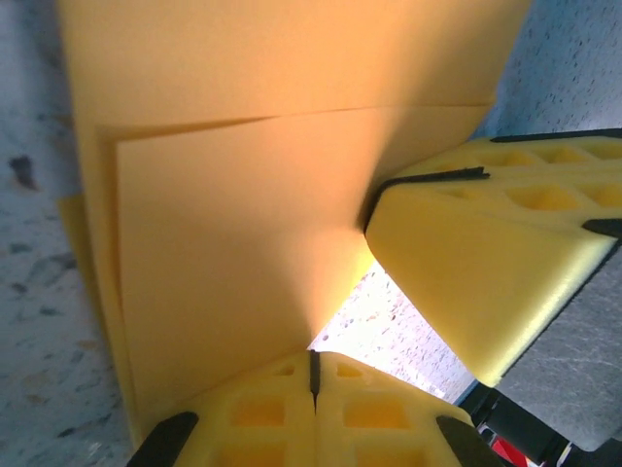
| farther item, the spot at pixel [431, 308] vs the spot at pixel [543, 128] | the spot at pixel [543, 128] |
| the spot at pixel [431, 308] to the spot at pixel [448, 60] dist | 5.1cm |
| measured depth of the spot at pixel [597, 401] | 7.2cm |
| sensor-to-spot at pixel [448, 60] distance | 7.7cm |
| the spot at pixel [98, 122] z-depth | 3.9cm |
